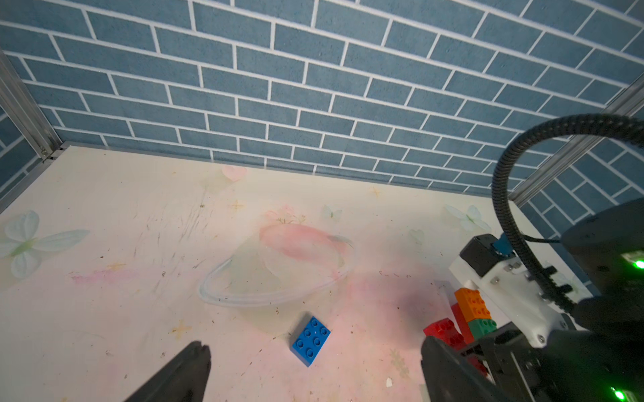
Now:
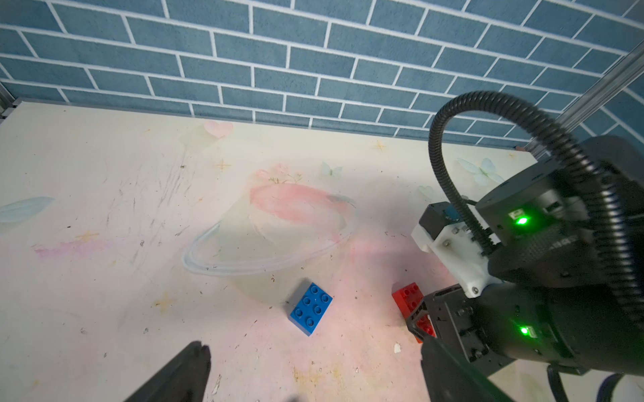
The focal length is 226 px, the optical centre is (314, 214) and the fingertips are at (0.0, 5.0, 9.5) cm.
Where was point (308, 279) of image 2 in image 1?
[309, 313]
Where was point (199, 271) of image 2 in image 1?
[212, 301]
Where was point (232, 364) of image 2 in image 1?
[238, 391]
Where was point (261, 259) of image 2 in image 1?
[267, 292]
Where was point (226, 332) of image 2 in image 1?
[234, 359]
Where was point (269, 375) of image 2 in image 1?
[271, 401]
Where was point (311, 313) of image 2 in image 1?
[311, 345]
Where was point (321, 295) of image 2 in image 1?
[320, 328]
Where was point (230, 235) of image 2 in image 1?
[241, 269]
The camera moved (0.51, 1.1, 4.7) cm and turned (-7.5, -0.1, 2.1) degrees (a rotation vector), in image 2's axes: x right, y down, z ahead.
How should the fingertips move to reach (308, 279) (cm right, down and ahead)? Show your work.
In image 1: (309, 313)
Lens distortion: small
Corrected for the turn = (309, 313) rotated by (7.5, 0.1, -2.1) degrees = (313, 280)
Disparity in x = 313 - 308 = 5 px, too small to triangulate
Depth ≈ 30.5 cm
Right of the camera ≈ -0.9 cm
Down from the camera ≈ 8.2 cm
Offset = (right, down, depth) - fingertips = (-0.9, 8.2, 30.5) - (0.0, 5.0, 9.5) = (-0.9, 3.2, 21.0) cm
Between the fingers? no
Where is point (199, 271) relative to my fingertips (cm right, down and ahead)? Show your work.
In image 1: (212, 301)
Lens distortion: small
Corrected for the turn = (212, 301) rotated by (7.5, 0.1, -2.1) degrees = (219, 272)
Disparity in x = 219 - 199 = 20 px
Pixels from centre = 219 - 314 = -95 px
Depth = (focal length × move right - pixels from centre × move ahead) / disparity = (226 × 0.51 - (-95) × 4.7) / 20 = (115.26 - (-446.5)) / 20 = 561.76 / 20 = 28.1 cm
Right of the camera ≈ -14.3 cm
Down from the camera ≈ 6.5 cm
Offset = (right, down, depth) - fingertips = (-14.3, 6.5, 28.1) - (0.0, 5.0, 9.5) = (-14.3, 1.5, 18.6) cm
Between the fingers? no
